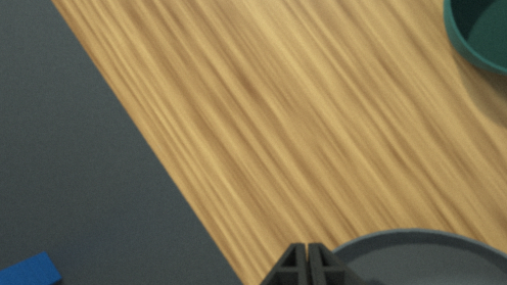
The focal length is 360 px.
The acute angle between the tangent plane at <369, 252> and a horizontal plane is 0 degrees.
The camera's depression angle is 68 degrees.
